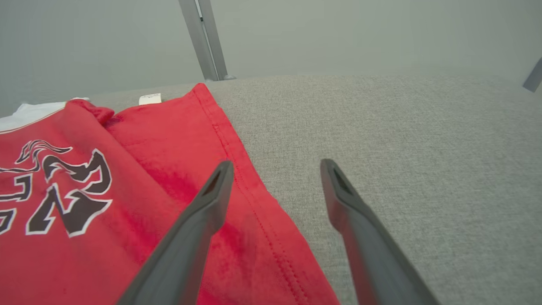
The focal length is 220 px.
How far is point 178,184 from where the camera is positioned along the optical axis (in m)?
0.18

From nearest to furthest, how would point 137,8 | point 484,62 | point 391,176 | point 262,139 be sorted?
point 391,176 < point 262,139 < point 137,8 < point 484,62

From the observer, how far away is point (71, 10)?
1.751ft

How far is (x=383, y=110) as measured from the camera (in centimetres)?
23.0

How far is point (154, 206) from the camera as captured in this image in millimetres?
154

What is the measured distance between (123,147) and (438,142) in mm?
292

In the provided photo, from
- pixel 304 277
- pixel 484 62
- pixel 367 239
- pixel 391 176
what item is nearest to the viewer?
pixel 367 239

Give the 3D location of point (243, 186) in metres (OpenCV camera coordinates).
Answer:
(-0.020, 0.026, 0.165)

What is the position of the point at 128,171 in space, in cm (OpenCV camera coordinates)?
(-11.7, 1.6, 17.7)

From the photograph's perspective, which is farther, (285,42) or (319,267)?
(285,42)

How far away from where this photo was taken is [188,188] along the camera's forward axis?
0.17 m

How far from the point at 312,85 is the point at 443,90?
15.5cm

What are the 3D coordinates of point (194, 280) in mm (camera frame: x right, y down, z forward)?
(-23, 38, 64)

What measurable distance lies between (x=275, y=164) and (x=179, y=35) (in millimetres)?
569

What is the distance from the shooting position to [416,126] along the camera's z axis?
0.680 ft

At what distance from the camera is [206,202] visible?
0.08 meters

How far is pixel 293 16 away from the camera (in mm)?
552

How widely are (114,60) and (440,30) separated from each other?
0.91 meters

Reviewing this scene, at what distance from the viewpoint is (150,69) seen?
0.64 meters

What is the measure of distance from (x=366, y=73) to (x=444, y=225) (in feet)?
0.77

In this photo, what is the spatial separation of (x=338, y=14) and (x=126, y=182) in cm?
60.3

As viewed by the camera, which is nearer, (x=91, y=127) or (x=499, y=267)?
(x=499, y=267)

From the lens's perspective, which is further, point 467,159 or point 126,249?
point 467,159
